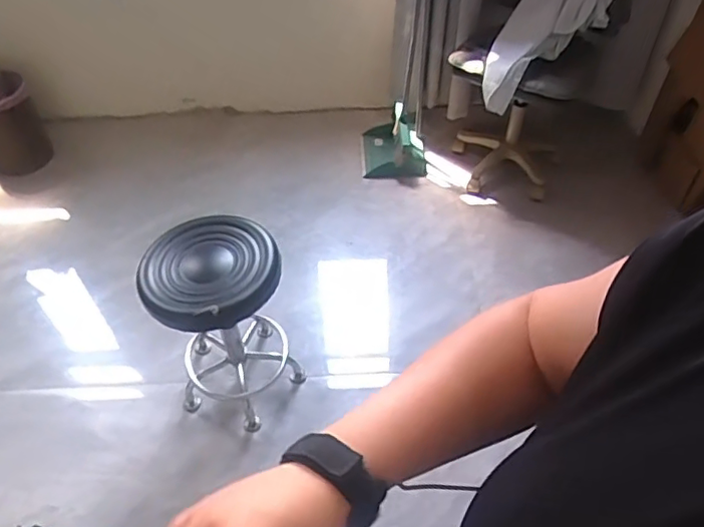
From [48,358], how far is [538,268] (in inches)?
67.01

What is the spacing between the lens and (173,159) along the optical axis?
2363mm

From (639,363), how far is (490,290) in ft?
5.881

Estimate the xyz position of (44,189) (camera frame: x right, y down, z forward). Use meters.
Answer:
(-1.268, -0.304, 2.399)

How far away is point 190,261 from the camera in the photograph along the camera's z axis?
1.440 metres

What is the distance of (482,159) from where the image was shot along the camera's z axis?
2.339 meters

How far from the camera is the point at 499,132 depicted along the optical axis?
2.614 m

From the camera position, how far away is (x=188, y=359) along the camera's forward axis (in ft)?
5.759

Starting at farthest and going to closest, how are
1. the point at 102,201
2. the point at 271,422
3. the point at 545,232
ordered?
the point at 102,201 → the point at 545,232 → the point at 271,422

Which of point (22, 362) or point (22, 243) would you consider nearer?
point (22, 362)

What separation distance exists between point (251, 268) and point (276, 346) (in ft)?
1.690

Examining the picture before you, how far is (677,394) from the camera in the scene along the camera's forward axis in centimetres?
22.8

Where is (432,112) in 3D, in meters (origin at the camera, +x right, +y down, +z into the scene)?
(0.357, -0.668, 2.573)

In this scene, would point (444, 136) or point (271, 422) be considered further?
point (444, 136)

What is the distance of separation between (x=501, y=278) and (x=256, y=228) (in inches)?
37.67

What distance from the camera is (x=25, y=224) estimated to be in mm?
2294

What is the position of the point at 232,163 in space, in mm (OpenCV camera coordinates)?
(-476, -396, 2307)

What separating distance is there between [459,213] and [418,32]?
692 millimetres

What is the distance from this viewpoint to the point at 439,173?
2.460 metres

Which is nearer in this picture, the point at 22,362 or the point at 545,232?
the point at 22,362

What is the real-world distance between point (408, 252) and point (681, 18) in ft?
4.397

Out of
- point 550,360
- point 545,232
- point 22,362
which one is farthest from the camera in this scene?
point 545,232

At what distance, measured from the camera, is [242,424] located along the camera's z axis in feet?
5.598
